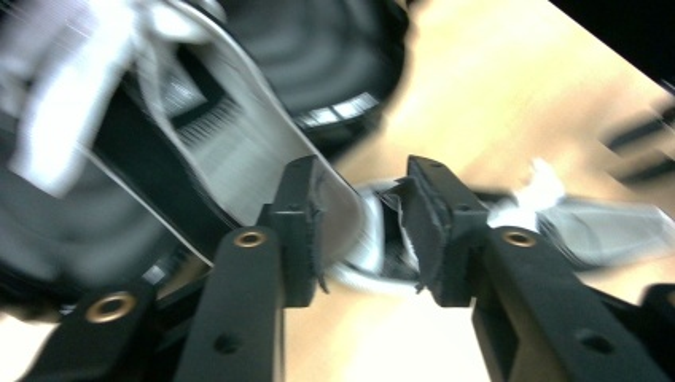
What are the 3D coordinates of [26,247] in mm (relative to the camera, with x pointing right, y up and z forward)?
(-161, -29, 177)

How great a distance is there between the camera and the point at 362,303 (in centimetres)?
28.0

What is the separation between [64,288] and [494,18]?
450 mm

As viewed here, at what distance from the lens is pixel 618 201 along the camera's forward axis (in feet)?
1.073

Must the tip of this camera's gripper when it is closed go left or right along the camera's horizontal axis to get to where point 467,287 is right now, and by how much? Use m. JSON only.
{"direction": "right", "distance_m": 0.022}

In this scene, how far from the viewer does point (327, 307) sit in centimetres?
27.7

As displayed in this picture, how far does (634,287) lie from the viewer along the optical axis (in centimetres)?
30.1

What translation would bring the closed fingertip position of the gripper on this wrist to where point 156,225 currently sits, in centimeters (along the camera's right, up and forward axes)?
(-10.9, -1.7, 7.7)

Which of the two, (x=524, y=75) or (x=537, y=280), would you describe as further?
(x=524, y=75)

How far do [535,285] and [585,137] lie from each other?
364 mm

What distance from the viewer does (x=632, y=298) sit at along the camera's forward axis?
298 mm

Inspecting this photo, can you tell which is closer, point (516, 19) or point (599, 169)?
point (599, 169)

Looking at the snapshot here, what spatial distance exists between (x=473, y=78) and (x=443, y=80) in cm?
3.3

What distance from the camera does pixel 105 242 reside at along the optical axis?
0.183 m

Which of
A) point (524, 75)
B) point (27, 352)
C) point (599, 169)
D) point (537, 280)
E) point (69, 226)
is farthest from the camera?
point (524, 75)

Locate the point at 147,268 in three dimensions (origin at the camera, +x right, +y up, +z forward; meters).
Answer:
(-0.101, -0.041, 0.182)

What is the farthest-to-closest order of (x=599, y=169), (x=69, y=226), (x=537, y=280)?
1. (x=599, y=169)
2. (x=69, y=226)
3. (x=537, y=280)

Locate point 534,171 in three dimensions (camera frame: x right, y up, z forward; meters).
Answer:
(0.188, 0.019, 0.330)

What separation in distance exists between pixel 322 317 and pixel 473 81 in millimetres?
275

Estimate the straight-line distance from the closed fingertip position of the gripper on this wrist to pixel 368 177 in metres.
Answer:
0.204

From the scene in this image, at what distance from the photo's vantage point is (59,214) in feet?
0.596

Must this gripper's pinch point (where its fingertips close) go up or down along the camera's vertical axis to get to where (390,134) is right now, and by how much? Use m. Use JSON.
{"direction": "up", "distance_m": 0.056}

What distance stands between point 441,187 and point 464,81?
0.303m

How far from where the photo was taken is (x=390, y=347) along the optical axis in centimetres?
27.2

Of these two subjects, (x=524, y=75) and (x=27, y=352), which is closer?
(x=27, y=352)

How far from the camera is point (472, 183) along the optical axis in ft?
1.052

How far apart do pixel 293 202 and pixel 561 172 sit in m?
0.336
